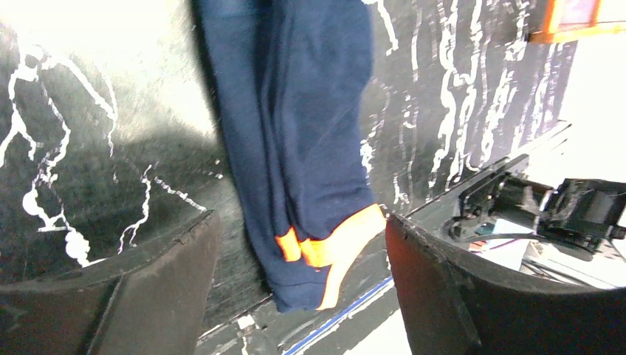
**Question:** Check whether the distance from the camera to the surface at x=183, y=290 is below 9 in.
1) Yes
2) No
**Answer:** 1

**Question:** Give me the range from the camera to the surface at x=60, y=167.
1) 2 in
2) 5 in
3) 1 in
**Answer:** 2

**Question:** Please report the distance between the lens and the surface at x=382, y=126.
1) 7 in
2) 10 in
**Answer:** 2

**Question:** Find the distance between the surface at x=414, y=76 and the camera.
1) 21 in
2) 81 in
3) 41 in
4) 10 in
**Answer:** 4

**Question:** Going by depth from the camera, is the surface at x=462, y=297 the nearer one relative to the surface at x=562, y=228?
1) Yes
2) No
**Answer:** 1

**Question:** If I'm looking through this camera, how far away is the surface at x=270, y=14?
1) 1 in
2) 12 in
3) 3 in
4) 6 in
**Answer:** 4

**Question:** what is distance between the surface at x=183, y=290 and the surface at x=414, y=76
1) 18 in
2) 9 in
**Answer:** 2

